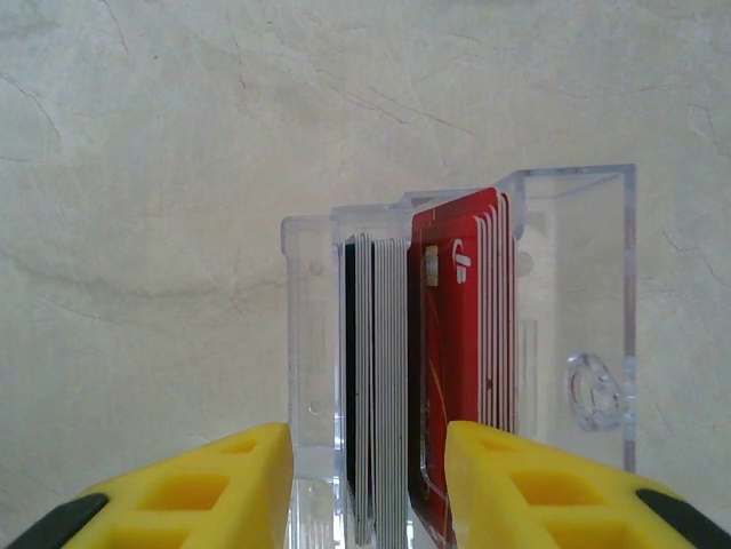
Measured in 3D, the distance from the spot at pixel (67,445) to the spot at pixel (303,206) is 6.6 inches.
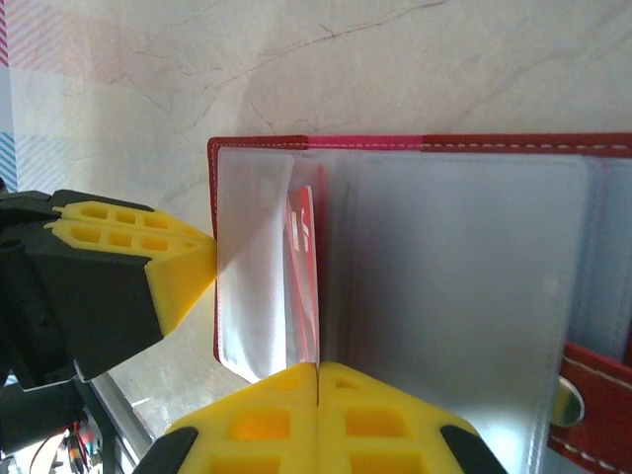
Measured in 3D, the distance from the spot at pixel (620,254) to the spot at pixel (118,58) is 10.7 inches.
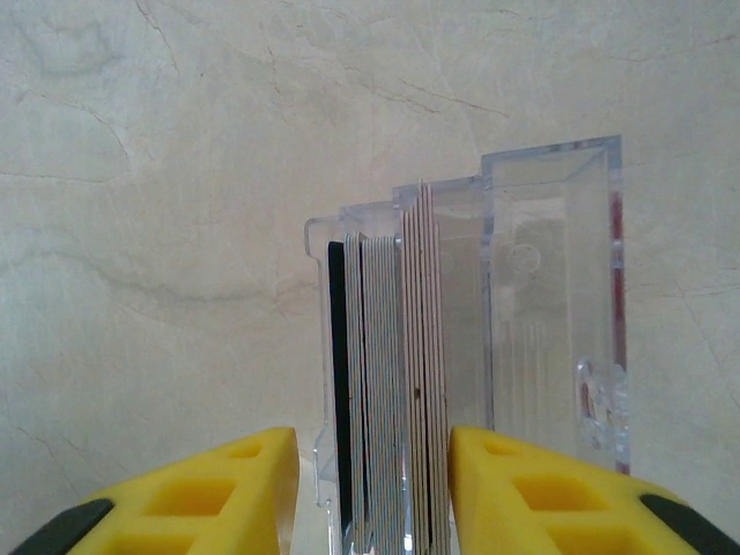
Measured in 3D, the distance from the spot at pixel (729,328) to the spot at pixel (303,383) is 6.5 inches.
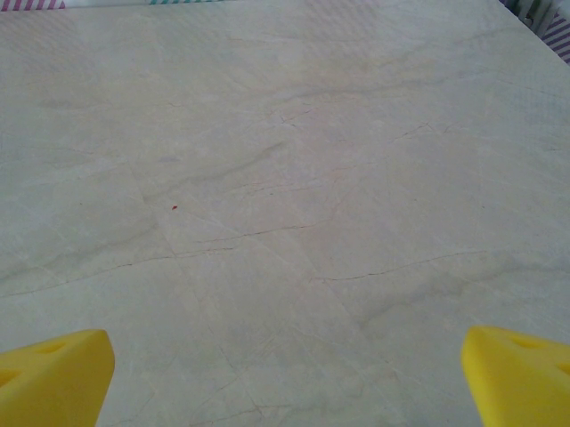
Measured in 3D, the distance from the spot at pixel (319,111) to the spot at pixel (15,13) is 14.3 inches.
